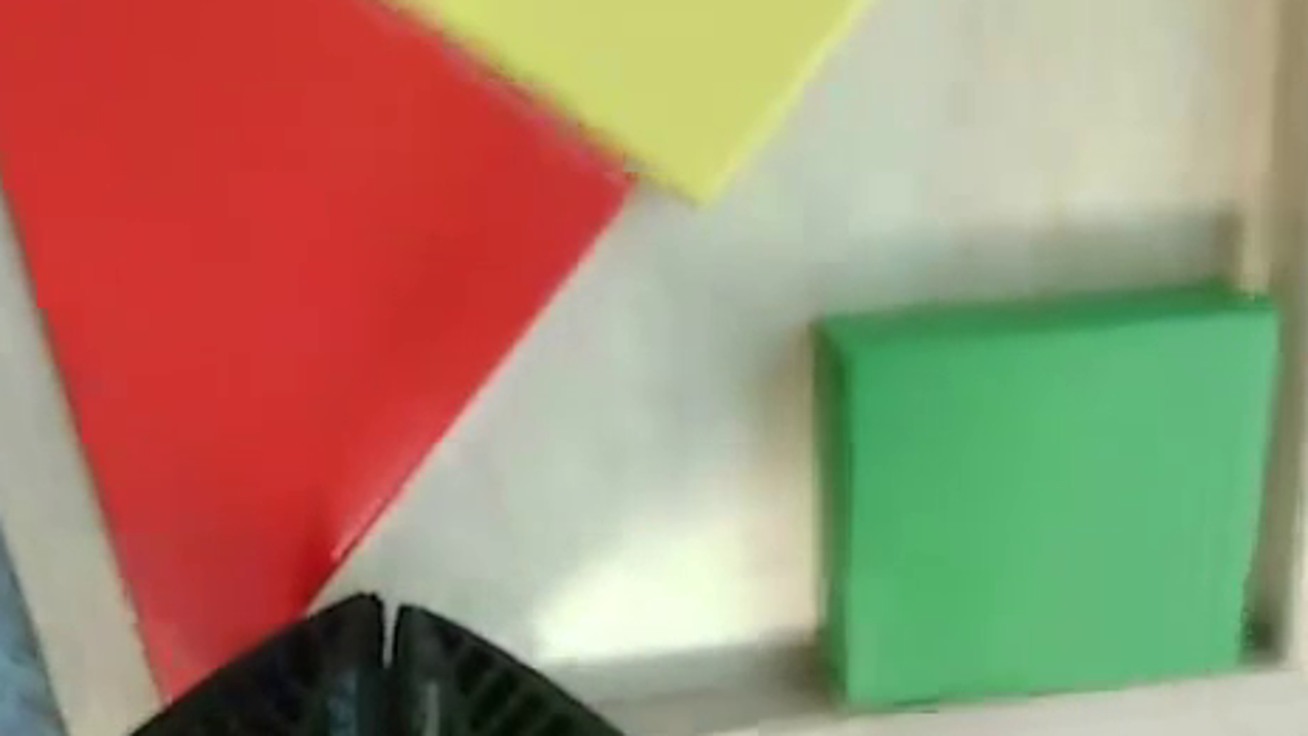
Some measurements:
What's the camera's distance to the green square at (1041, 466)? In metres, please. Leave out the unit. 0.108
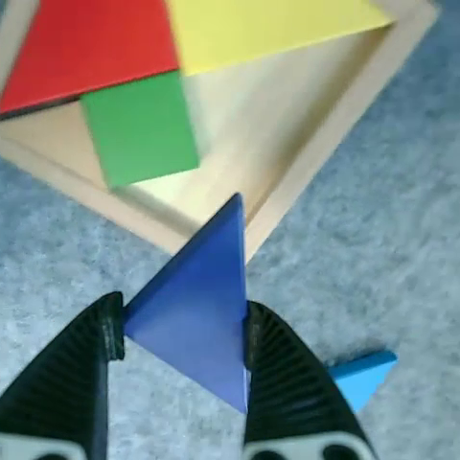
What's the camera's distance to the green square at (139, 125)? In metres, please. Leave out the unit. 0.155
